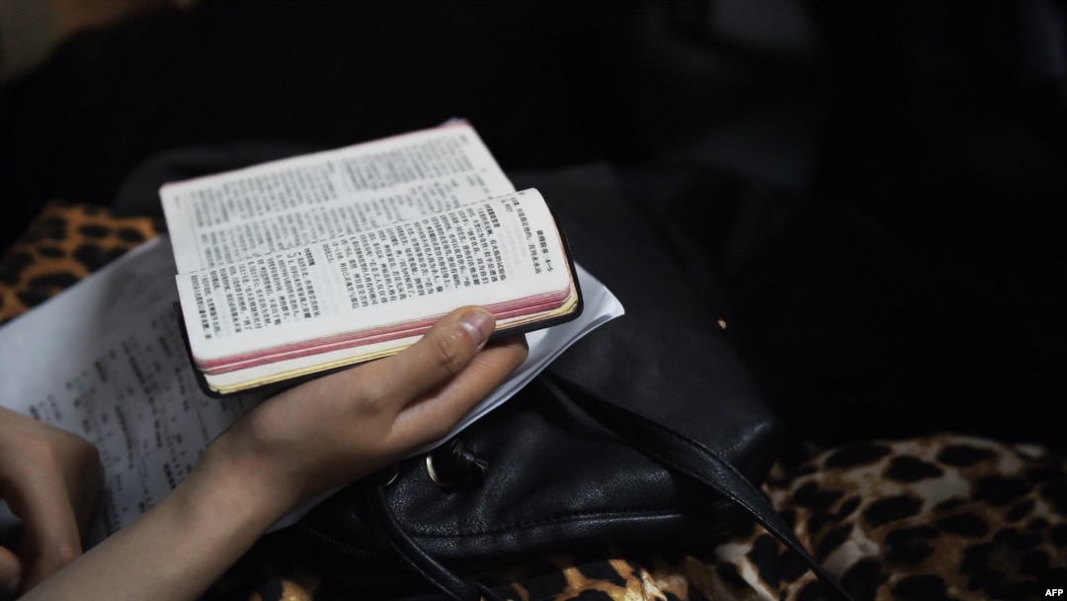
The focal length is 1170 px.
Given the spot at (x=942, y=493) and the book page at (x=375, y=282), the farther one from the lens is the spot at (x=942, y=493).
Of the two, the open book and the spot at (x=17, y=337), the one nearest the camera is the open book.
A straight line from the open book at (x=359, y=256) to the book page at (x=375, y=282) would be 1.3 cm long.
